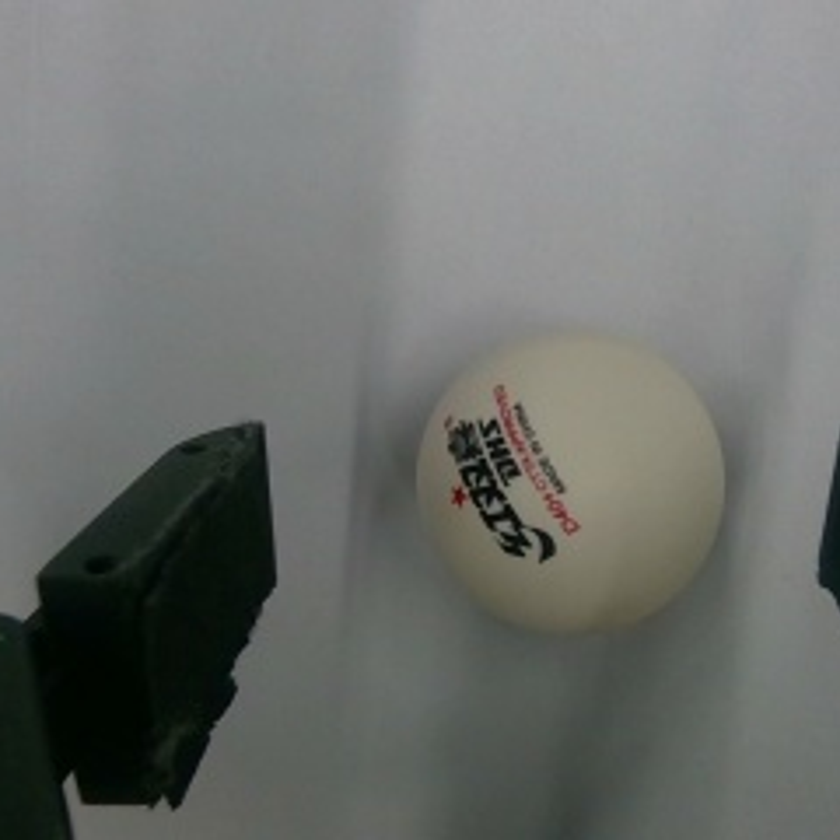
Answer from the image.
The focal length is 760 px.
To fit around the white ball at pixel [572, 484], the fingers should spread 4 cm.
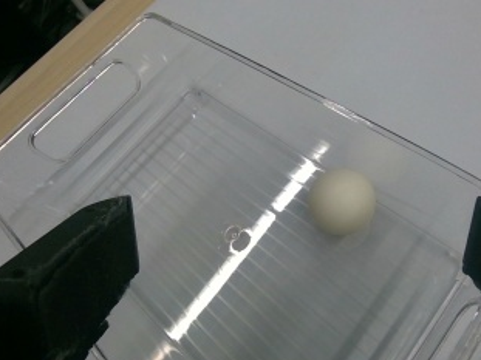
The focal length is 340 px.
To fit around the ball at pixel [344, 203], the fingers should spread 4 cm.
